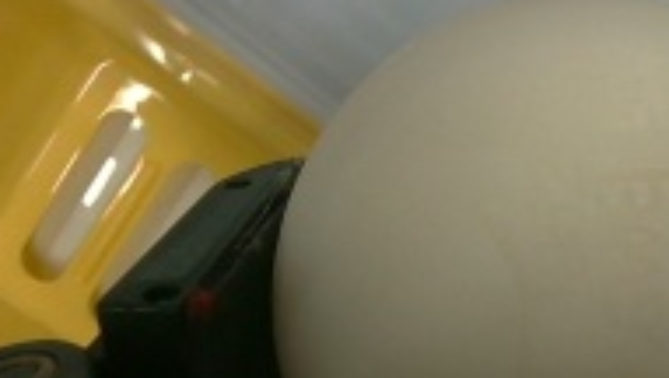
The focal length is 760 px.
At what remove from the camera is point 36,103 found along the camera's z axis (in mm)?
164

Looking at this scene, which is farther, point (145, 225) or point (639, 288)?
point (145, 225)

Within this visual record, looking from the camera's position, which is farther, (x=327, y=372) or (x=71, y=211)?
(x=71, y=211)

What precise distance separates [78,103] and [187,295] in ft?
0.344

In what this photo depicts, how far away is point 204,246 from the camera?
0.080m

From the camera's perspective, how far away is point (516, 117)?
0.065m

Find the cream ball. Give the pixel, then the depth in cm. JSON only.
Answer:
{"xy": [586, 295], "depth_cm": 6.3}

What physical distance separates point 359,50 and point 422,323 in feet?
0.338

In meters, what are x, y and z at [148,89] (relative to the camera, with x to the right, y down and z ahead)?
(-0.036, -0.020, 0.161)

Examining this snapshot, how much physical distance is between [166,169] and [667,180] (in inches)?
4.77

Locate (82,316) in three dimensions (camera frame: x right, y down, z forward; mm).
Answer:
(-52, 27, 175)

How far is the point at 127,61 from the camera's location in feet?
0.518

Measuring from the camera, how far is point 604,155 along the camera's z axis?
0.204 ft

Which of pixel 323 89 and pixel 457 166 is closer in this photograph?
pixel 457 166

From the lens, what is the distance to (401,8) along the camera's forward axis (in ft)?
0.521

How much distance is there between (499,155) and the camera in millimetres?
65

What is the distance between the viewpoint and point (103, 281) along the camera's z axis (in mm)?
173

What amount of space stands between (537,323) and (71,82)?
4.91 inches
